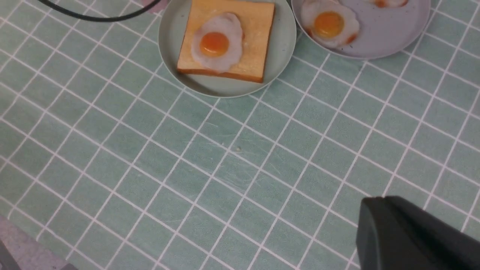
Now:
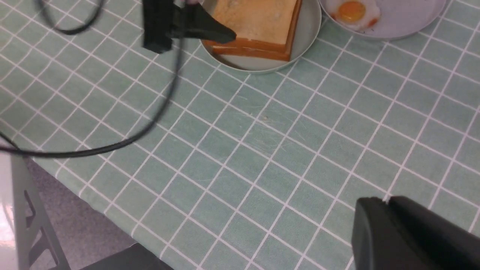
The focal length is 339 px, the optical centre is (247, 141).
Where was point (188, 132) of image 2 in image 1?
[154, 165]
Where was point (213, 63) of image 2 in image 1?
[178, 84]
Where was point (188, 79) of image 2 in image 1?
[152, 103]
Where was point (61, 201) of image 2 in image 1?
hidden
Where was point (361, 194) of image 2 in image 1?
[338, 233]
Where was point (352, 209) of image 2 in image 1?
[330, 249]
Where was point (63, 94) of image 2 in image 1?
[9, 121]
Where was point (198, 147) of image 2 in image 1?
[165, 183]
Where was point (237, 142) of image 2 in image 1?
[209, 177]
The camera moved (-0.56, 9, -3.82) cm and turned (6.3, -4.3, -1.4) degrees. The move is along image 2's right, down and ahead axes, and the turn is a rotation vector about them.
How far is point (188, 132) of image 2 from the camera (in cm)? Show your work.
In image 1: (154, 165)
Lens distortion: small
Without the rotation = (154, 165) rotated by (-6.3, 4.3, 1.4) degrees = (179, 200)
Disparity in y = 200 - 132 = 68 px
Pixels from centre = 200 - 141 = 59 px
Depth = (focal length * move down - pixels from centre * move ahead) / disparity = (339 * 9 - 59 * (-3.82)) / 68 = (3051 - (-225.38)) / 68 = 3276.38 / 68 = 48.2 cm
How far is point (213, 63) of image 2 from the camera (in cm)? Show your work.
In image 1: (178, 84)
Lens distortion: small
Without the rotation = (178, 84) rotated by (-6.3, 4.3, 1.4) degrees = (206, 121)
Disparity in y = 121 - 63 = 58 px
Pixels from centre = 121 - 141 = -20 px
Depth = (focal length * move down - pixels from centre * move ahead) / disparity = (339 * 9 - (-20) * (-3.82)) / 58 = (3051 - 76.4) / 58 = 2974.6 / 58 = 51.3 cm
